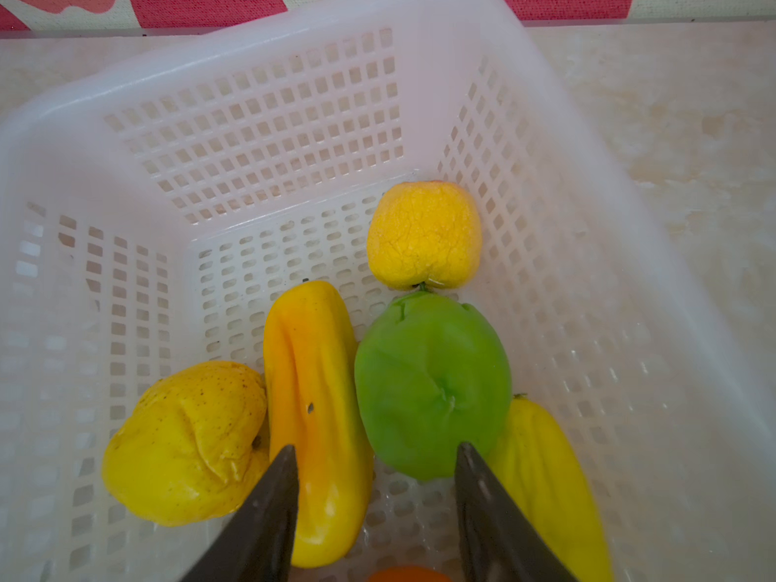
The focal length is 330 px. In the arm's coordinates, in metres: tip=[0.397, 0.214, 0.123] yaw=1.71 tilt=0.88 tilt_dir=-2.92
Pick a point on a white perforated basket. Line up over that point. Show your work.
White perforated basket: at (181, 185)
Going straight down, the gripper lands at: (381, 451)
Gap right in the picture ≈ -0.132 m
Gap up in the picture ≈ 0.147 m
Picture right, in the arm's axes = (cos(yaw), sin(yaw)) = (cos(1.71), sin(1.71)) = (-0.139, 0.990)
Picture up, in the arm's axes = (-sin(yaw), cos(yaw)) = (-0.990, -0.139)
Move = gap right * picture right + gap up * picture up = -0.132 * (-0.139, 0.990) + 0.147 * (-0.990, -0.139) = (-0.127, -0.151) m
Target = tip + move = (0.397, 0.214) + (-0.127, -0.151) = (0.270, 0.063) m
Length of the move = sqrt((-0.127)^2 + (-0.151)^2) = 0.197 m
Lined up to begin with (within 0.02 m)? 0.197 >= 0.02, so no
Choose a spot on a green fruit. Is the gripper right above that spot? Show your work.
Green fruit: at (431, 363)
Going straight down, the gripper lands at: (381, 451)
Gap right in the picture ≈ 0.021 m
Gap up in the picture ≈ 0.030 m
Picture right, in the arm's axes = (cos(yaw), sin(yaw)) = (cos(1.71), sin(1.71)) = (-0.139, 0.990)
Picture up, in the arm's axes = (-sin(yaw), cos(yaw)) = (-0.990, -0.139)
Move = gap right * picture right + gap up * picture up = 0.021 * (-0.139, 0.990) + 0.030 * (-0.990, -0.139) = (-0.033, 0.017) m
Target = tip + move = (0.397, 0.214) + (-0.033, 0.017) = (0.364, 0.231) m
Length of the move = sqrt((-0.033)^2 + 0.017^2) = 0.037 m
Lined up (within 0.02 m)? 0.037 >= 0.02, so no
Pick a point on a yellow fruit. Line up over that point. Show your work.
Yellow fruit: at (424, 238)
Going straight down, the gripper lands at: (381, 451)
Gap right in the picture ≈ 0.024 m
Gap up in the picture ≈ 0.092 m
Picture right, in the arm's axes = (cos(yaw), sin(yaw)) = (cos(1.71), sin(1.71)) = (-0.139, 0.990)
Picture up, in the arm's axes = (-sin(yaw), cos(yaw)) = (-0.990, -0.139)
Move = gap right * picture right + gap up * picture up = 0.024 * (-0.139, 0.990) + 0.092 * (-0.990, -0.139) = (-0.094, 0.011) m
Target = tip + move = (0.397, 0.214) + (-0.094, 0.011) = (0.303, 0.225) m
Length of the move = sqrt((-0.094)^2 + 0.011^2) = 0.095 m
Lined up to begin with (within 0.02 m)? 0.095 >= 0.02, so no
